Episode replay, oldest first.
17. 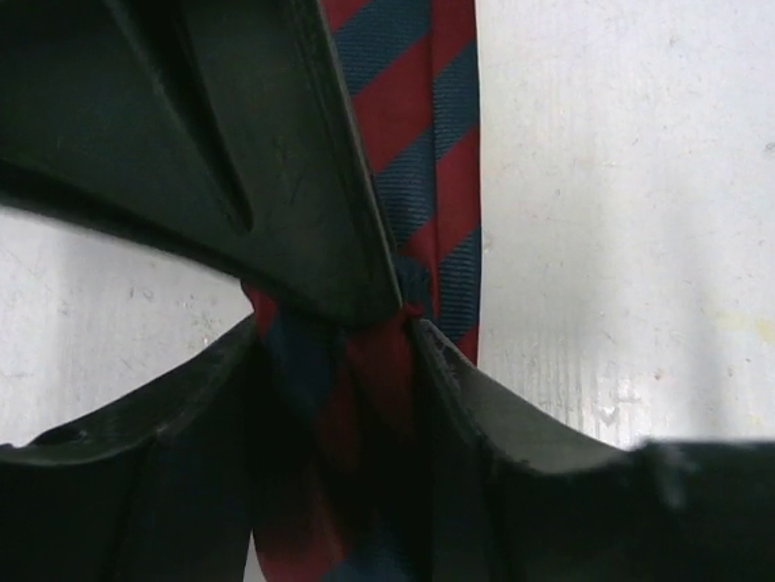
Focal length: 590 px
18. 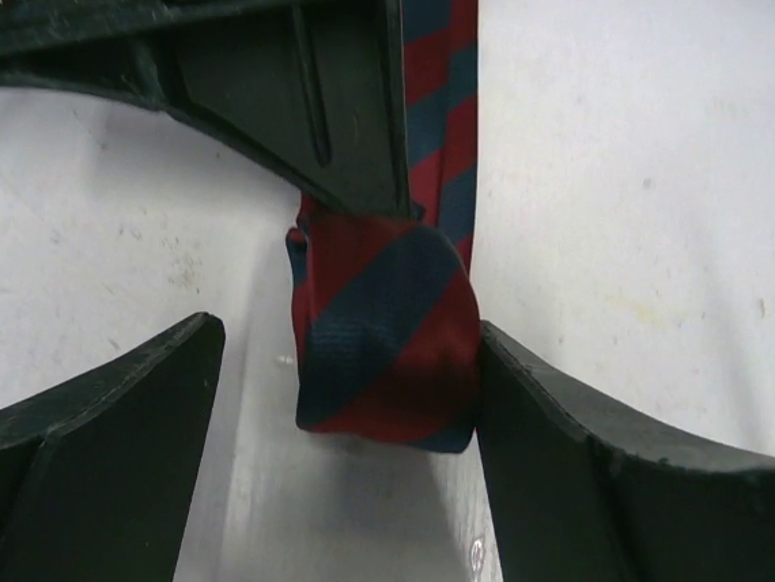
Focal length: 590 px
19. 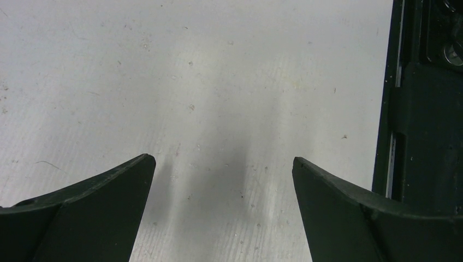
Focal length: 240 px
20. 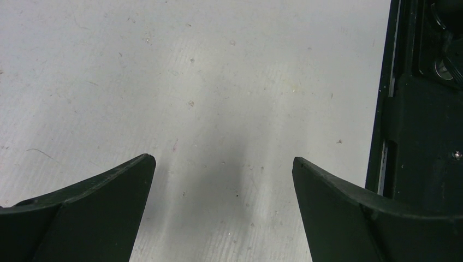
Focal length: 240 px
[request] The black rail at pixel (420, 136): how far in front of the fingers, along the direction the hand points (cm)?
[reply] 8.8
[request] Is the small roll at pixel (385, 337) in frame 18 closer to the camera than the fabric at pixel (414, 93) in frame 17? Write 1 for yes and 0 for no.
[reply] 1
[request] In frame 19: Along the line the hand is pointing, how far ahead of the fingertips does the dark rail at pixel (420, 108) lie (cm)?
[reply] 10.9
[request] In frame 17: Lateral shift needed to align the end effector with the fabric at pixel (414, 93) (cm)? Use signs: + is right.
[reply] 2.0
